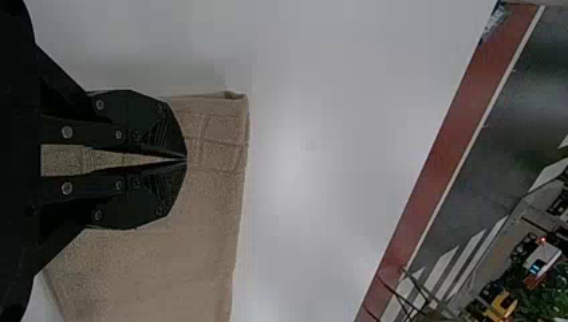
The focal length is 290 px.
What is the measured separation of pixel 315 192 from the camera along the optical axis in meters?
0.365

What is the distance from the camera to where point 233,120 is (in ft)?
0.786

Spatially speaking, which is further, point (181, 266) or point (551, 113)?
point (551, 113)

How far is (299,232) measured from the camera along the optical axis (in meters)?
0.389

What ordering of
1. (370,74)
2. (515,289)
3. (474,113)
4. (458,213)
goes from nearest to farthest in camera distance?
1. (370,74)
2. (474,113)
3. (458,213)
4. (515,289)

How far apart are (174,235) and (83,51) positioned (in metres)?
0.172

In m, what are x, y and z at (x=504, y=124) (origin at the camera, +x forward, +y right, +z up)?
(3.011, 2.308, 0.374)

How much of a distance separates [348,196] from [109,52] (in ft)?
1.084

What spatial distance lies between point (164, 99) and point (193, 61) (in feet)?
0.115

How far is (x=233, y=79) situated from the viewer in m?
0.233

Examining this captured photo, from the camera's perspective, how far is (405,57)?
33.4 cm

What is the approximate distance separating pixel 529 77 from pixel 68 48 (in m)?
3.734

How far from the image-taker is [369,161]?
39.8 centimetres

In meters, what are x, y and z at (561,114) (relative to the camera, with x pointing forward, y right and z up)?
(4.046, 3.908, 0.634)

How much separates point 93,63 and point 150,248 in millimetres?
167

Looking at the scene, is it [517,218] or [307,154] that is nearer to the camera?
[307,154]

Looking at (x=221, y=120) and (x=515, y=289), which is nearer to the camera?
(x=221, y=120)

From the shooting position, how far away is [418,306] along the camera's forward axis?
4.163 meters

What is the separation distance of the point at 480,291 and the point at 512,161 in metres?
5.358

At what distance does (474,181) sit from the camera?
132.37 inches

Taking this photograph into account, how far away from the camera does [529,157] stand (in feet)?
13.767

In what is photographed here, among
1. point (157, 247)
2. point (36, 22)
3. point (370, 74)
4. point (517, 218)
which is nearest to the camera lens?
point (36, 22)

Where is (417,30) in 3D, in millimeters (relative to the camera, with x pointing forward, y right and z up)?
(323, 149, 145)
